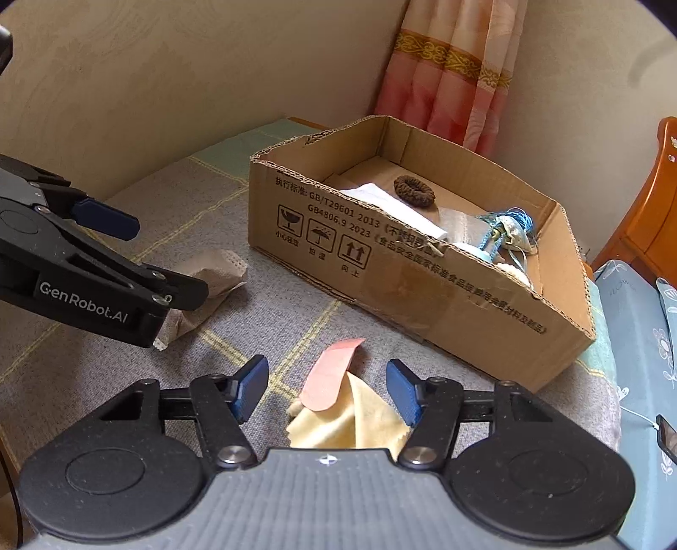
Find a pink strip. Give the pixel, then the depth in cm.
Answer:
[332,372], 15.6 cm

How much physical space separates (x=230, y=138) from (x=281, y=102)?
0.425 feet

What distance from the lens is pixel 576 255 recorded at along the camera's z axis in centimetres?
20.5

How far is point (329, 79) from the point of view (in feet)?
1.684

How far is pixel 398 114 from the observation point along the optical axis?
710 mm

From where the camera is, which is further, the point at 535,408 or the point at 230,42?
the point at 230,42

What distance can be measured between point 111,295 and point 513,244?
0.308 m

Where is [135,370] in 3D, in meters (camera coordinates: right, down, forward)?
(-0.114, 0.048, 0.157)

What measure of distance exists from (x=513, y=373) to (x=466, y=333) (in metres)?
0.048

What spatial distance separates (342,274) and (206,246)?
112mm

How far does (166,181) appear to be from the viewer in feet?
0.944

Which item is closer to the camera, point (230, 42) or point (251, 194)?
point (251, 194)

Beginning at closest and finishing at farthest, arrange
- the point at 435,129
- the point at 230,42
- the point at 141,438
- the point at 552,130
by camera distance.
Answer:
the point at 141,438 → the point at 230,42 → the point at 435,129 → the point at 552,130

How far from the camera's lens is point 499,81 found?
2.027 feet

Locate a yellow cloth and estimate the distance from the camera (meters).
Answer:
[338, 418], 0.149 meters

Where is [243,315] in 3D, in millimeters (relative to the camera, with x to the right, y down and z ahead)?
(-56, 16, 201)

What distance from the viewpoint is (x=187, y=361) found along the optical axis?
0.170 m

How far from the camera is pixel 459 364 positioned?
203 mm

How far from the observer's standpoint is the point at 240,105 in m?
0.374
